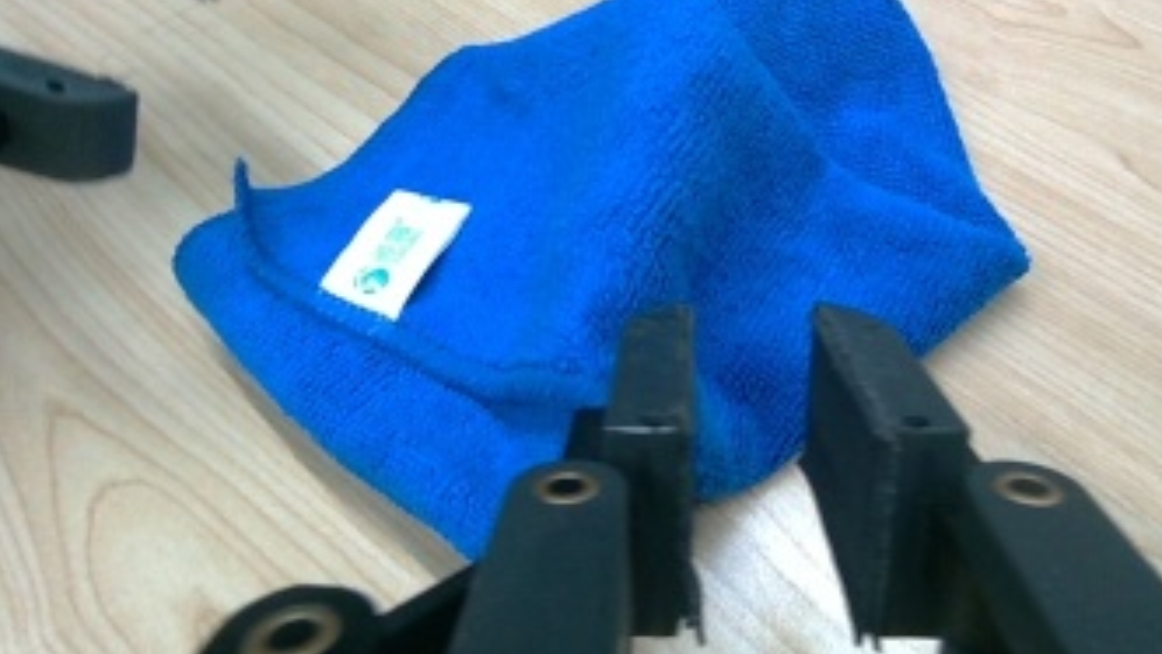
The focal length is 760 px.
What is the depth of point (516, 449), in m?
0.14
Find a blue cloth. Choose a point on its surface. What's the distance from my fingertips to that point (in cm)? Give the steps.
Where the fingertips would meet: pixel (744, 362), depth ≈ 11.2 cm
Blue cloth: pixel (645, 229), depth ≈ 14.2 cm
Forward = object depth − fingertip depth = 14.2 − 11.2 = 3.0 cm
Right of the fingertips ≈ -1.6 cm
Down from the fingertips ≈ -2.3 cm
Total distance = √(forward² + right² + down²) = √(3.0² + (-1.6)² + (-2.3)²) = 4.1 cm
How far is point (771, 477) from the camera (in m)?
0.16
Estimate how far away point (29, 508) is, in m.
0.17
